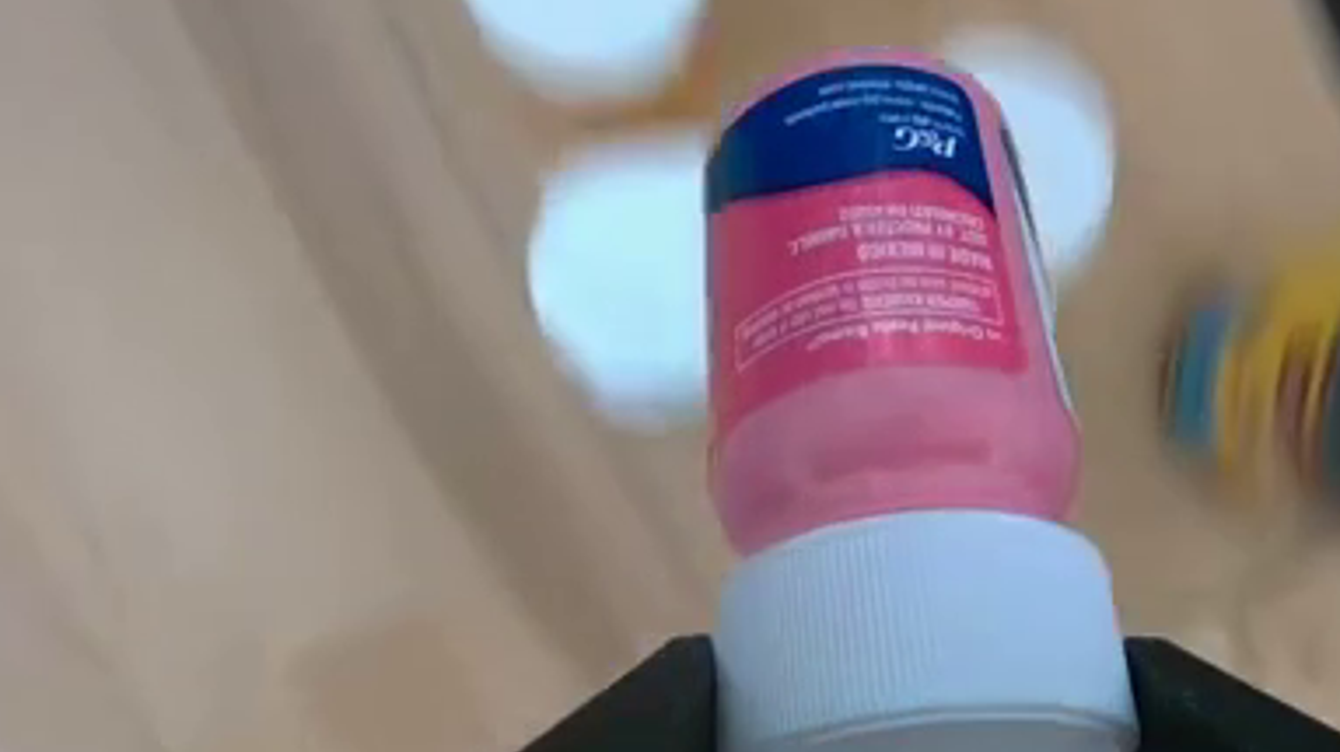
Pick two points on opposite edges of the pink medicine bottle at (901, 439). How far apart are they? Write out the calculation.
Real span ≈ 3.4 cm
Opposite edges: (712, 449), (1075, 430)
Span in pixels = √((1075 − 712)² + (449 − 430)²) = 363 px
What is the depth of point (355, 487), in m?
0.326
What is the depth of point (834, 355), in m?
0.101
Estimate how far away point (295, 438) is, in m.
0.324
